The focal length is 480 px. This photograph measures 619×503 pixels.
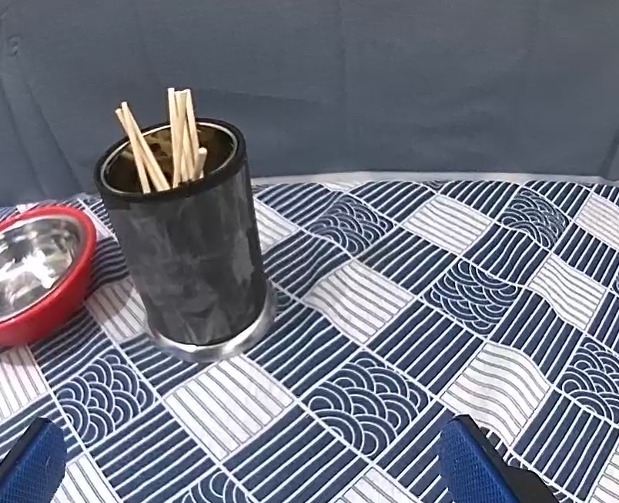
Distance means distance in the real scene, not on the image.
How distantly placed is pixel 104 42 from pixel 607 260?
0.581 m

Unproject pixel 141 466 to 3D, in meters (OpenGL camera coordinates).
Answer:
(-0.119, -0.155, -0.301)

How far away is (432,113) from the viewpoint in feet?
1.622

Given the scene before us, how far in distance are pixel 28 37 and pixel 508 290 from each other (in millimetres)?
560

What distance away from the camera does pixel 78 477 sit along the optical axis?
0.955ft

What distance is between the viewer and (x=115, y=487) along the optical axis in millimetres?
287

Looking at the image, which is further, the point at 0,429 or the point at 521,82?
the point at 521,82

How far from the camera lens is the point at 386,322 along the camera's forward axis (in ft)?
1.303

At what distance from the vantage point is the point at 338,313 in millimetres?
404

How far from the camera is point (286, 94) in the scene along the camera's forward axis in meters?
0.483

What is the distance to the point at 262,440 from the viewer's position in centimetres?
31.8

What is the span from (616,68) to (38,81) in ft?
2.173

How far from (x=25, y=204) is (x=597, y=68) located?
74.9cm

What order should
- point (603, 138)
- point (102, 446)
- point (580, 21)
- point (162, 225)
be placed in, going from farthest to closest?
point (603, 138), point (580, 21), point (102, 446), point (162, 225)

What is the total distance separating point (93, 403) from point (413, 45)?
448 millimetres

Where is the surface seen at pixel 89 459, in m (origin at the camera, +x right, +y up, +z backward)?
(-0.163, -0.156, -0.304)

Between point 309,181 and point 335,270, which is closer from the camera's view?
point 335,270

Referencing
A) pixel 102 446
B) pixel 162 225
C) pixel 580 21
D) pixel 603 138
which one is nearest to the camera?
pixel 162 225

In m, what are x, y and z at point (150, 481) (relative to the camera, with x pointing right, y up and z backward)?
(-0.109, -0.162, -0.292)

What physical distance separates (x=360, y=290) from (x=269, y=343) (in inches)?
3.90

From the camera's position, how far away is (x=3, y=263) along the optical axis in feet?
1.417

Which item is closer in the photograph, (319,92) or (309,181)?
(319,92)

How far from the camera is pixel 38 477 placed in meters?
0.089
